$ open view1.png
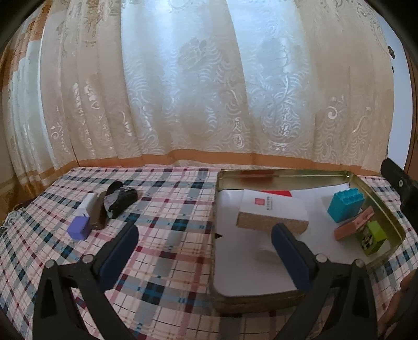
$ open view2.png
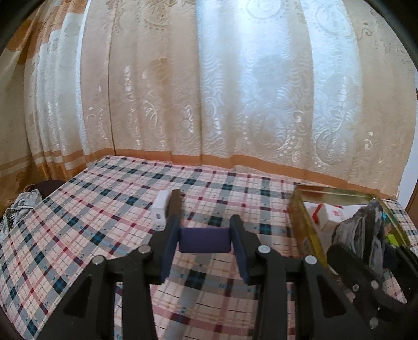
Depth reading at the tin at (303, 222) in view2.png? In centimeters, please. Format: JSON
{"result_cm": 20.0}

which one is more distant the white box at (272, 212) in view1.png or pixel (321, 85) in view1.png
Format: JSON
{"result": "pixel (321, 85) in view1.png"}

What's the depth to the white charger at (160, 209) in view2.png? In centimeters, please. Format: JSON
{"result_cm": 22.8}

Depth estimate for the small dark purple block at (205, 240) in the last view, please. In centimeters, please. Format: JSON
{"result_cm": 10.6}

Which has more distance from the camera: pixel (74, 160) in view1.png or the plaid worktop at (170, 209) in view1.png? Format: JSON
{"result": "pixel (74, 160) in view1.png"}

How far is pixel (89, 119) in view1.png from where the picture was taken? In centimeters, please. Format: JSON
{"result_cm": 36.2}

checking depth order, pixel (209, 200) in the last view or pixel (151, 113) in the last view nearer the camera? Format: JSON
{"result": "pixel (209, 200) in the last view"}

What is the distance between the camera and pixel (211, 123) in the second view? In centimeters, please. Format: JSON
{"result_cm": 35.7}

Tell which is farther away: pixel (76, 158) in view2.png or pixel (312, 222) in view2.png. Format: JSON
{"result": "pixel (76, 158) in view2.png"}

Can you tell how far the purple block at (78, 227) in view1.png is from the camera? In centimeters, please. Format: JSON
{"result_cm": 18.8}

